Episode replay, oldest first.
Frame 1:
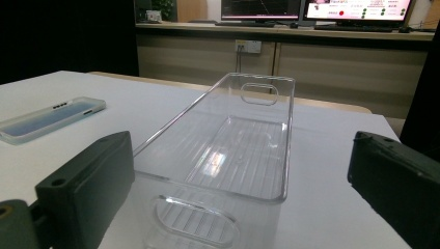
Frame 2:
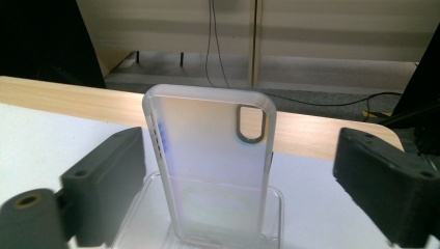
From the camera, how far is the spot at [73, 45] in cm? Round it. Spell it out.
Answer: one hundred seventeen centimetres
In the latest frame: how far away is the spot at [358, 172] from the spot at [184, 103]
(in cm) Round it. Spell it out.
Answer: nine centimetres
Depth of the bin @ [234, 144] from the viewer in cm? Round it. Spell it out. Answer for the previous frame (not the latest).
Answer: thirty centimetres
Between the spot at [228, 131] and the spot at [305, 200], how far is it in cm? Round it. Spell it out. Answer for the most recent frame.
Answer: fifteen centimetres
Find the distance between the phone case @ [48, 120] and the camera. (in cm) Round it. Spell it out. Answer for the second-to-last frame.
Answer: thirty-five centimetres
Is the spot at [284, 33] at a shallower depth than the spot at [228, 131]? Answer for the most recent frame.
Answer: no
